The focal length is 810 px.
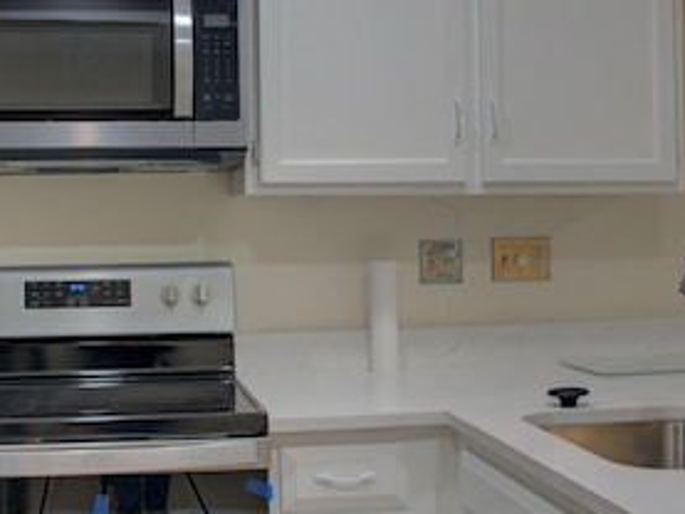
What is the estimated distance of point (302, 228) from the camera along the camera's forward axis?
2.10 metres

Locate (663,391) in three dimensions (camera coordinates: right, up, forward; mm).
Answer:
(669, -284, 1867)

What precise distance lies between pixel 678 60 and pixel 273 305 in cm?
112

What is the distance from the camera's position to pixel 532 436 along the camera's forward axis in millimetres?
1451

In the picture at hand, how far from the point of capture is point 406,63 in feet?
6.06

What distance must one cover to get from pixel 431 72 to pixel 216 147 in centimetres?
53

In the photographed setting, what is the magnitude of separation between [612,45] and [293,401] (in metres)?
1.10

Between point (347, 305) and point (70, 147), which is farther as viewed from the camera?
point (347, 305)

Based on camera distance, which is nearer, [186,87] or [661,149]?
[186,87]

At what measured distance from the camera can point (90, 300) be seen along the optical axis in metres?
1.85

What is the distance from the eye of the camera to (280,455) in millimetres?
1594

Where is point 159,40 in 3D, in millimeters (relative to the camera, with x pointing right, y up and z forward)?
(-389, 458, 1662)

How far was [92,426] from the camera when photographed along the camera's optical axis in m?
1.47

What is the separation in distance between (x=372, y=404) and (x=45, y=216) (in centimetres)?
92

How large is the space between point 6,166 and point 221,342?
0.65 meters

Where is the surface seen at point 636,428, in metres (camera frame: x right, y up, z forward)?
(0.57, -0.34, 1.72)

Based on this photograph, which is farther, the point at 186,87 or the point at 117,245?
the point at 117,245

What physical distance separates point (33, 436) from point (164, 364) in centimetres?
48

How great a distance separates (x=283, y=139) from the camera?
1777 mm

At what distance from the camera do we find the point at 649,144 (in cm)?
201

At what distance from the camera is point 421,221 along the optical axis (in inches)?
85.8
